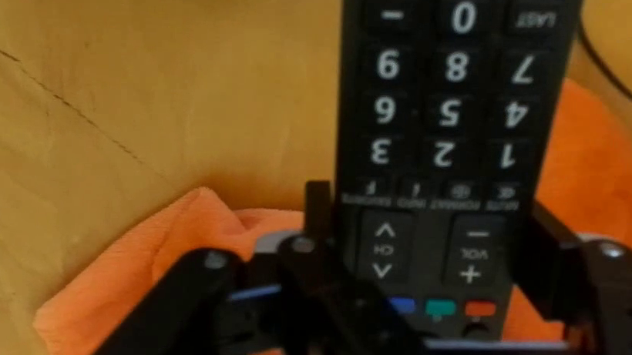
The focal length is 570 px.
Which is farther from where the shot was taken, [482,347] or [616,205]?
[616,205]

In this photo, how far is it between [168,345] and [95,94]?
26.3cm

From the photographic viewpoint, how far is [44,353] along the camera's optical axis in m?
0.411

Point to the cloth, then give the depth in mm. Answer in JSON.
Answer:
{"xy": [111, 282], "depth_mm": 370}

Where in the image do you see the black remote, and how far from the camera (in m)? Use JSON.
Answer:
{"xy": [448, 95], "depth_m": 0.123}

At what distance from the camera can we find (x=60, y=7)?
0.298m

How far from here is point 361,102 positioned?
12.4 centimetres

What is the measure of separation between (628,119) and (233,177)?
0.246 metres

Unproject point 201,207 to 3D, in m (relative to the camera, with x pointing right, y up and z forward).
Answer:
(-0.068, -0.018, 0.337)

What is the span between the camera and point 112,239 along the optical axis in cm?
37.0

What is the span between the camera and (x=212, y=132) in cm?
34.0

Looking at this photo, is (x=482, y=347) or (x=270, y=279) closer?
(x=482, y=347)

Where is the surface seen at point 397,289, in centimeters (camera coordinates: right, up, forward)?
(2.1, -2.9, 14.7)

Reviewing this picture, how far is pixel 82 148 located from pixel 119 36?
7.4 cm

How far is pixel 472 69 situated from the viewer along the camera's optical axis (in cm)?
11.9

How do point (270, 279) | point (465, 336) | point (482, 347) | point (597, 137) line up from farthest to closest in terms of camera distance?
point (597, 137)
point (465, 336)
point (270, 279)
point (482, 347)

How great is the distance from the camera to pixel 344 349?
8.8cm

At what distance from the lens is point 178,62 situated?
1.042ft

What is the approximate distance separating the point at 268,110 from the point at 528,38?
0.231 metres
